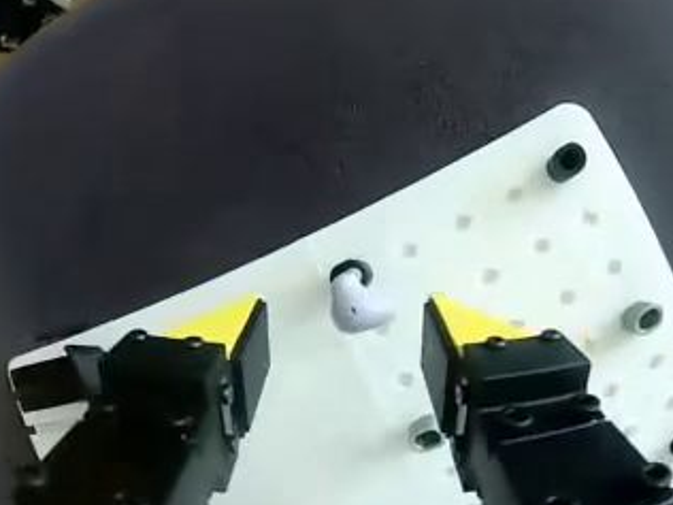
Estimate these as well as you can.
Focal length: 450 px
1. Work out how far the spot at pixel column 367, row 205 is from the camera's viewpoint. Measure in cm.
About 16.3 cm.
2. Depth reading at the spot at pixel column 610, row 133? Measure in cm.
About 14.2 cm.
3. Give the 3D distance separating the spot at pixel column 610, row 133 and the spot at pixel column 367, row 205. Measure in cm.
About 9.6 cm.
4. the depth at the spot at pixel column 188, row 314? Measure in cm.
About 17.2 cm.
5. Need depth of the spot at pixel column 463, row 410 from the camera. Measure in cm.
About 8.4 cm.
6. how far away is the spot at pixel column 305, row 220 from the camera in this shot
Measure in cm.
About 16.8 cm.
7. Which is the more faraway one, the spot at pixel column 582, row 359 or the spot at pixel column 294, row 318?
The spot at pixel column 294, row 318.
8. Give the 3D distance separating the spot at pixel column 294, row 318 and the spot at pixel column 188, row 314. Measure in cm.
About 4.5 cm.
